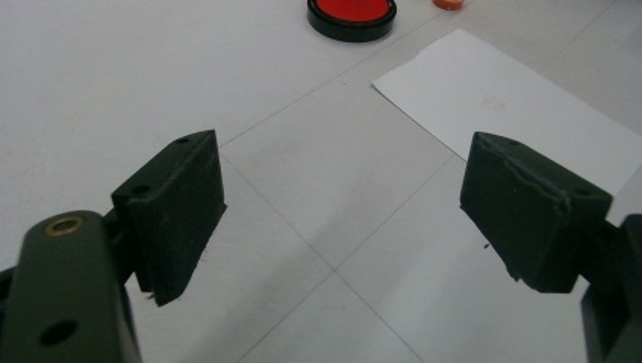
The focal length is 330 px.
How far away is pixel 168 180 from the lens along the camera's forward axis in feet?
0.246

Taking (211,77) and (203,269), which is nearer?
(203,269)

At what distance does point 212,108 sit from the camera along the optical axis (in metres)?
0.198

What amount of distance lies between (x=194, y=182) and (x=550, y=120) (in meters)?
0.225

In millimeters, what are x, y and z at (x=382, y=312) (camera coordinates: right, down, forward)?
(26, 56, 140)

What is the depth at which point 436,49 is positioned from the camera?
0.246m

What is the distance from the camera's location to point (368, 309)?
0.141 m

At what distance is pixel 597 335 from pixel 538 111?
0.636 feet

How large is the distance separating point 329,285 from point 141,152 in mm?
123

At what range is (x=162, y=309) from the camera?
0.135 meters

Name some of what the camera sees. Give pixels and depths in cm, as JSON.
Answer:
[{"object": "paper", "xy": [517, 114], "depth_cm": 21.3}]

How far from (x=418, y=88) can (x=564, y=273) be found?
168 millimetres

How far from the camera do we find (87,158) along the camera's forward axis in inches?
6.79

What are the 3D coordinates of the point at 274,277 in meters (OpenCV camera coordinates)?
(-0.021, 0.042, 0.145)

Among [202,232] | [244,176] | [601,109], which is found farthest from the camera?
[601,109]

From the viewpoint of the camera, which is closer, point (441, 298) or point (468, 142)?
point (441, 298)

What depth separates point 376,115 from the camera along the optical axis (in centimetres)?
20.4

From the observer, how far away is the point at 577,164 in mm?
193
